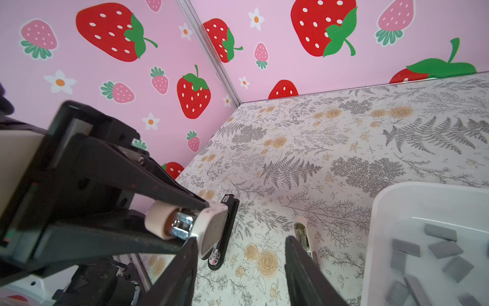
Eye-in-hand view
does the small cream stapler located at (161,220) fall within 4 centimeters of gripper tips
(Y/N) N.
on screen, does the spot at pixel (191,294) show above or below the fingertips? Below.
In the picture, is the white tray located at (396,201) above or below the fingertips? Above.
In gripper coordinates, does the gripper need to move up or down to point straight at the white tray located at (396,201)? Down.
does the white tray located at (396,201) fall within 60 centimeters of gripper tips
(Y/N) Y.
